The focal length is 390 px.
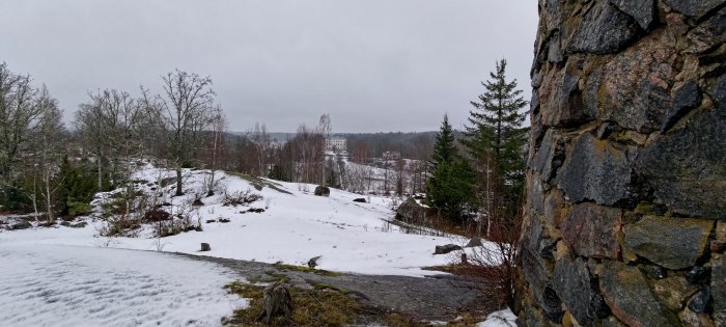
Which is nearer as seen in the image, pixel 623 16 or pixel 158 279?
pixel 623 16

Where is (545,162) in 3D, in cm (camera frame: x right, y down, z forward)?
(155, -1, 328)

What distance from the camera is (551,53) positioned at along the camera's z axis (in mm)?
3285

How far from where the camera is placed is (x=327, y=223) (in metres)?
17.0

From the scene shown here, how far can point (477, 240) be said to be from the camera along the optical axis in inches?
358

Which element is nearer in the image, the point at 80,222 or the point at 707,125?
the point at 707,125

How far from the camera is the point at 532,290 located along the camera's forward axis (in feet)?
11.9

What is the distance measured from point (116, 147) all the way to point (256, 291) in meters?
27.1

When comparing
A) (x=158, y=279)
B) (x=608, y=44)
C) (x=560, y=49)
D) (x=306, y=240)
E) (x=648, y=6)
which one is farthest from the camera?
(x=306, y=240)

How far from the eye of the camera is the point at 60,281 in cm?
530

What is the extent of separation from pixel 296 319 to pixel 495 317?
2.25 m

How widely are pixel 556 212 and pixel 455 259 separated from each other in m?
5.55

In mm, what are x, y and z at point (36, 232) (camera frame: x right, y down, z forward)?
(-12782, 2682, 15109)

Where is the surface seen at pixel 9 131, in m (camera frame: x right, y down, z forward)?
(-19.36, -1.76, 21.14)

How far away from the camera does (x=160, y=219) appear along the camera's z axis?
16.4 m

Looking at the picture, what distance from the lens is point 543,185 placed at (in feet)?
11.0

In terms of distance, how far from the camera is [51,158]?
22047mm

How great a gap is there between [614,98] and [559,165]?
0.85 metres

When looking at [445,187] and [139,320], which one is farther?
[445,187]

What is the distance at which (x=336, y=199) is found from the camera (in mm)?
25531

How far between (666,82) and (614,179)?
1.93ft

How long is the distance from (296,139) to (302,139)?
5.13 metres

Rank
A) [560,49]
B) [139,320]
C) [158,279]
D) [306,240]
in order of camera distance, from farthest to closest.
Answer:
[306,240], [158,279], [139,320], [560,49]
